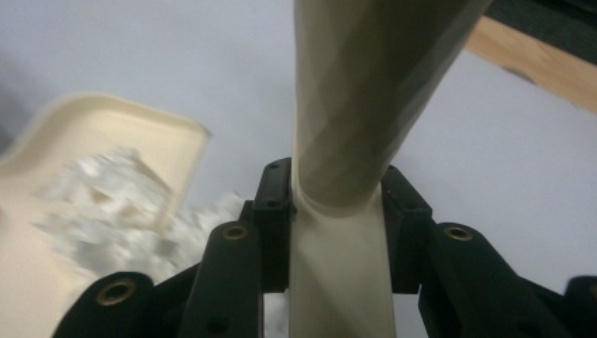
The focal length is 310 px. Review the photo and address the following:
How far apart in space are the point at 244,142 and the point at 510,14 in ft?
5.223

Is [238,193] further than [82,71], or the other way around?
[82,71]

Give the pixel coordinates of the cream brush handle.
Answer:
(352, 106)

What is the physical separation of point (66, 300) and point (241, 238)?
17.6cm

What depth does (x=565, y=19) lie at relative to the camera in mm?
1317

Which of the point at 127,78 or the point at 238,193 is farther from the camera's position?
the point at 127,78

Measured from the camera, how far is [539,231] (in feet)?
0.704

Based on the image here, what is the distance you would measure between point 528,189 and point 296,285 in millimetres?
233

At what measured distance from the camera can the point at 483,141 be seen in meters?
0.248

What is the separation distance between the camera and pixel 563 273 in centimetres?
20.2

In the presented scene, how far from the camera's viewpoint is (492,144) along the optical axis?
247mm

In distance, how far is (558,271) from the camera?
0.664ft

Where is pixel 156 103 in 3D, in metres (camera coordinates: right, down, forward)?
(-0.115, -0.055, 0.250)

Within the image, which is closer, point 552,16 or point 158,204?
point 158,204

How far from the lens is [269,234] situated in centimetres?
8.0

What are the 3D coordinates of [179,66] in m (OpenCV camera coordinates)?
(-0.104, -0.091, 0.269)

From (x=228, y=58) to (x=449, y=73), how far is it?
0.204 m

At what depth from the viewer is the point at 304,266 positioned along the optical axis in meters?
0.079
